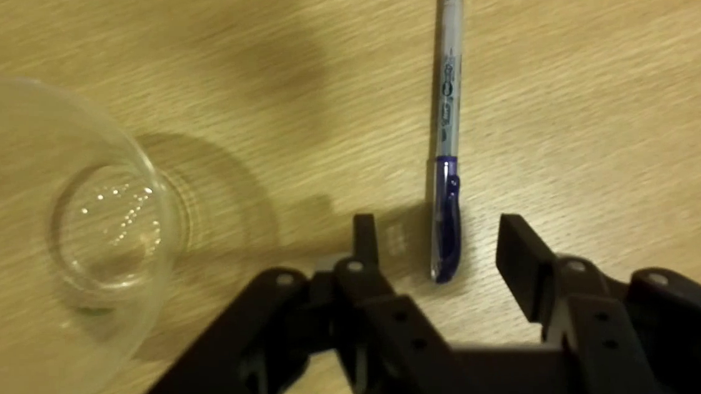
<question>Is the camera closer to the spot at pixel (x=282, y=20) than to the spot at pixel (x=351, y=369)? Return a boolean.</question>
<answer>false</answer>
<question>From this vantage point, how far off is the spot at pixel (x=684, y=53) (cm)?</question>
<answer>I'd estimate 20.8 centimetres.</answer>
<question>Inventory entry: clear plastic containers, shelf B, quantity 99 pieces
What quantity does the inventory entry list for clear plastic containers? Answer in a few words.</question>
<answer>99 pieces</answer>
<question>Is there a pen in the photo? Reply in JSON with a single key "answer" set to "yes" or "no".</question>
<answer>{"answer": "yes"}</answer>
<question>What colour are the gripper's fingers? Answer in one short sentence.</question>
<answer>The gripper's fingers are black.</answer>
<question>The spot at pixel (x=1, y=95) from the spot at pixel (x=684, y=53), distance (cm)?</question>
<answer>roughly 30.3 centimetres</answer>
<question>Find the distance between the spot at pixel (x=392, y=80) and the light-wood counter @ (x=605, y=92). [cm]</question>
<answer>approx 9.7 centimetres</answer>
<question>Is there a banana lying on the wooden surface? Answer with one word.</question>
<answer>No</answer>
